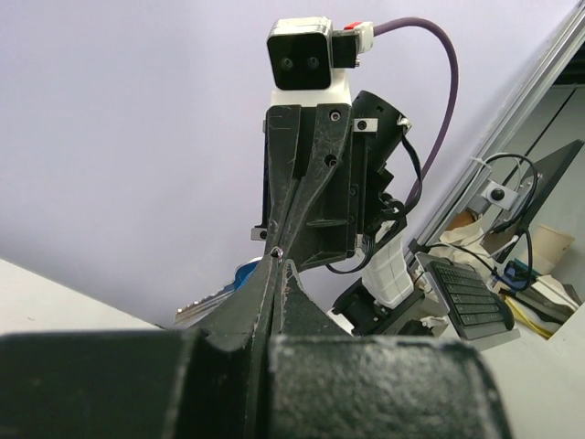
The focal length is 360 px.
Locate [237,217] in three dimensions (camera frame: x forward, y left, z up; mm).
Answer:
(714, 106, 13)

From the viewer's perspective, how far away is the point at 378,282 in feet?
1.636

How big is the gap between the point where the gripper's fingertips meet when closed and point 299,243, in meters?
0.050

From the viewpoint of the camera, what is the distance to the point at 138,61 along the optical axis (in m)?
0.619

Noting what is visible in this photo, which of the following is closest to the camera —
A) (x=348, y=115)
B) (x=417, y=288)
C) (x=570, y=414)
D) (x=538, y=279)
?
(x=348, y=115)

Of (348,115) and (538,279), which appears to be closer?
(348,115)

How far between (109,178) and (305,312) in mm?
692

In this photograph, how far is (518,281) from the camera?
2533 millimetres

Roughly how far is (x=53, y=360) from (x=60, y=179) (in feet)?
2.521

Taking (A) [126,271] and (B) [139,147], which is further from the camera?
(A) [126,271]

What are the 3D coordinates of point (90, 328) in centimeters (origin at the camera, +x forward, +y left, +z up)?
(63.0, 35.5, -18.6)

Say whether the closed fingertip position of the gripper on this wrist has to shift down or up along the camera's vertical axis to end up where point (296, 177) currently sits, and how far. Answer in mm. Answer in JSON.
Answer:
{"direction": "up", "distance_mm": 45}

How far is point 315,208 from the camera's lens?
226 mm

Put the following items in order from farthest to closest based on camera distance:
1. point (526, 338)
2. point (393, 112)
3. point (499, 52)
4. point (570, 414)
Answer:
point (526, 338), point (570, 414), point (499, 52), point (393, 112)

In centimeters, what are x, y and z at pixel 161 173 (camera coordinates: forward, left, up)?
(68.0, 24.5, 9.5)

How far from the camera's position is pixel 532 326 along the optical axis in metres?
2.265

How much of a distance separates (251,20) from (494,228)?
0.555 metres

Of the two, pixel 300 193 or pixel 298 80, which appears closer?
pixel 300 193

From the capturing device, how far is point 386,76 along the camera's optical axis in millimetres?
632

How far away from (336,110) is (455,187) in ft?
1.762

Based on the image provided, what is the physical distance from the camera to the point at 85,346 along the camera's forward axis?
0.109 feet

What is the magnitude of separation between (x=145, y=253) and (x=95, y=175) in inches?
7.01

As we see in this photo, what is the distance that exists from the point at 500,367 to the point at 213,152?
8.068ft

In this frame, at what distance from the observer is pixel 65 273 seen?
727 mm

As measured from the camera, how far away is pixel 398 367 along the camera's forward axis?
0.104ft

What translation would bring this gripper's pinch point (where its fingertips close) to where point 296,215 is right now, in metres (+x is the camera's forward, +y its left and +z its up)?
(0.043, -0.008, 0.022)

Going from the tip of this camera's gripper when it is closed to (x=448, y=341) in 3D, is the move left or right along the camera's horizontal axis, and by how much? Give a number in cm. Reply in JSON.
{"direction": "right", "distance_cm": 2.0}
